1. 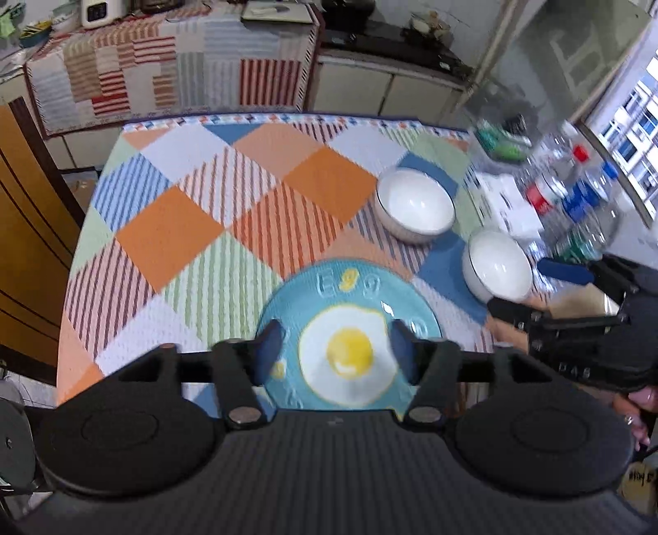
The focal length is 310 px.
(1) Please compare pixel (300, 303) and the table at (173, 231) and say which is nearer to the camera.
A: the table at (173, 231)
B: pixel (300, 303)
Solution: B
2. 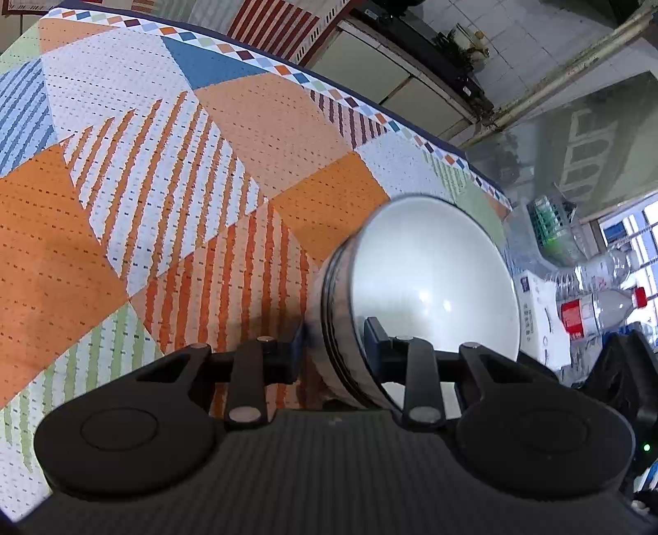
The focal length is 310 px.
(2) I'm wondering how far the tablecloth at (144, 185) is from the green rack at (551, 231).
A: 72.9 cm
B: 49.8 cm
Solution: B
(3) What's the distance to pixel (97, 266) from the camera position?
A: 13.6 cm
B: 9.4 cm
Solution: A
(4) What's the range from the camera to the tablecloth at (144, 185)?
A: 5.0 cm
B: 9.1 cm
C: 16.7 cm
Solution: C
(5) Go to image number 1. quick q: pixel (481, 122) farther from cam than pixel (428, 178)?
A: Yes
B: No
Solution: A
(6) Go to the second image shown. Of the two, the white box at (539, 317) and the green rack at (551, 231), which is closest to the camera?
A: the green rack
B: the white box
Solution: B
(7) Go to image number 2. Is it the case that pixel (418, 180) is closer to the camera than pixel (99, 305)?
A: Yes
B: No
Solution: B
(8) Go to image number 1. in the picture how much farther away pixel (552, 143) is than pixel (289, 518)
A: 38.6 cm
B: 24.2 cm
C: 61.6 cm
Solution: A
